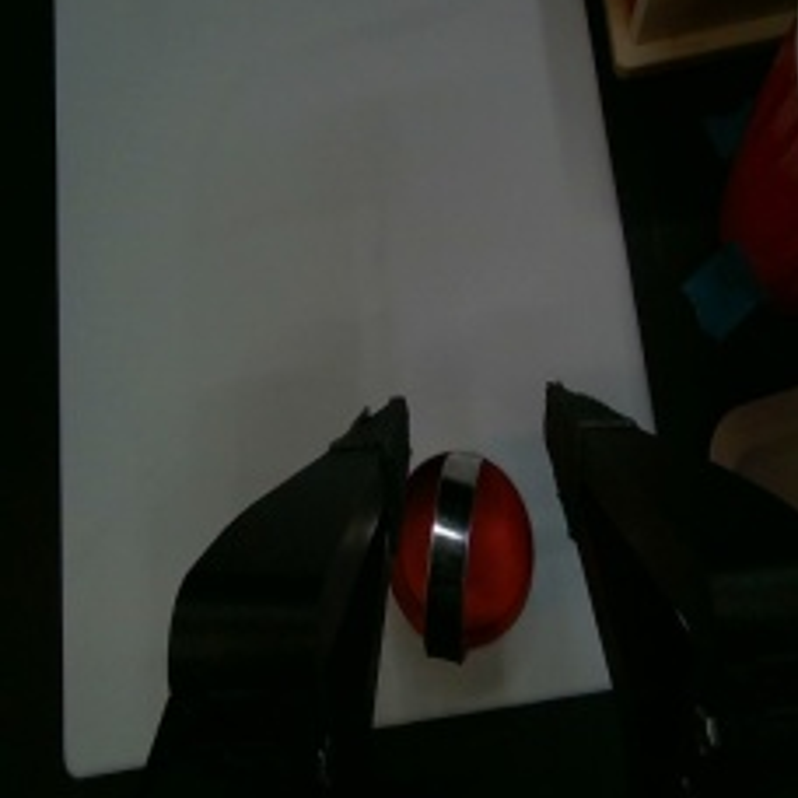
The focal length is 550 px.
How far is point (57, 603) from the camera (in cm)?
24.0
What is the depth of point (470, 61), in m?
0.252
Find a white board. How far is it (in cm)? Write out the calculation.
Position in the image: (320, 166)
Opposite edges: (60, 341), (634, 334)
Apparent span = √((634 - 60)² + (341 - 334)²) = 574 px
Physical span ≈ 26.2 cm
Distance = focal length × physical span / apparent span = 550 × 26.2 / 574 = 25.1 cm
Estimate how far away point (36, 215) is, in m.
0.264
